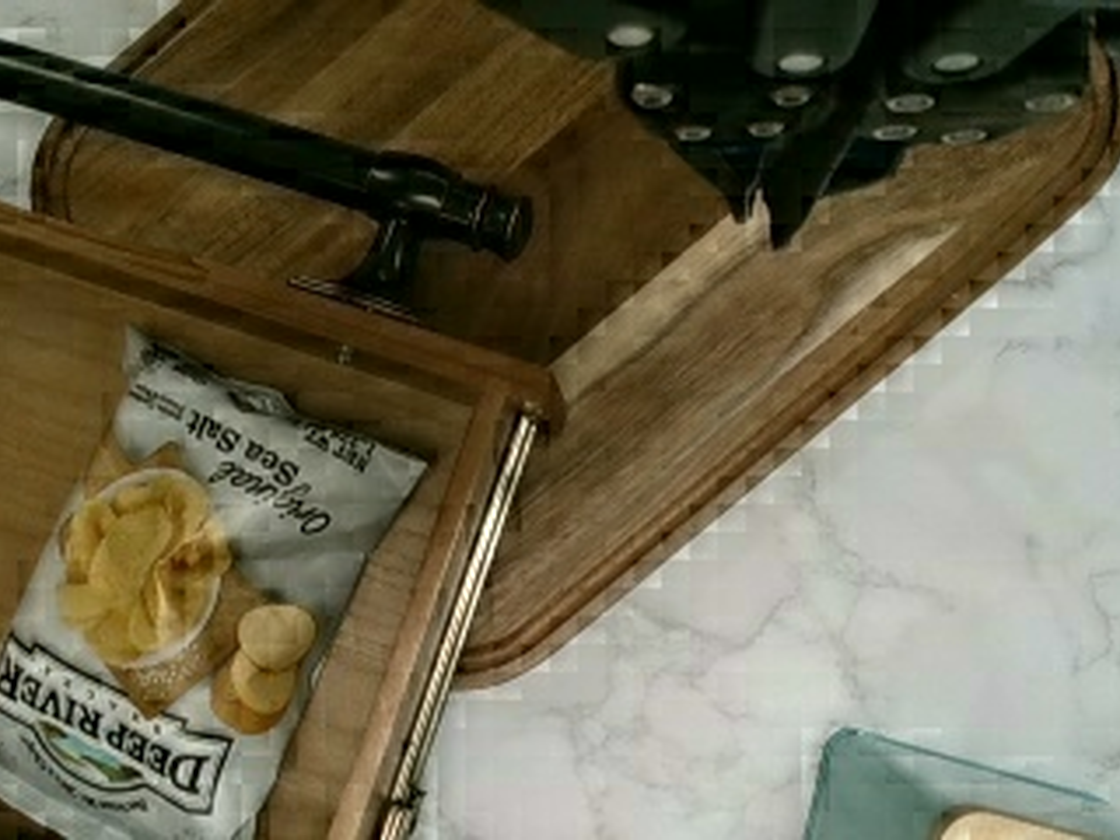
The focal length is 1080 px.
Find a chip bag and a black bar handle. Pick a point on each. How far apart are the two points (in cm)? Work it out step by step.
Chip bag: pixel (131, 719), depth ~ 37.8 cm
Black bar handle: pixel (393, 183), depth ~ 38.0 cm
Offset across the image ~ 20.9 cm
Depth offset = 38.0 - 37.8 = 0.2 cm
Straight-line distance = sqrt(offset across the image**2 + depth offset**2) = sqrt(20.9**2 + 0.2**2) = 20.9 cm
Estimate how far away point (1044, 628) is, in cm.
42.7
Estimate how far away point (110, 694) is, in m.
0.379
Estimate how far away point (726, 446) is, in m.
0.434
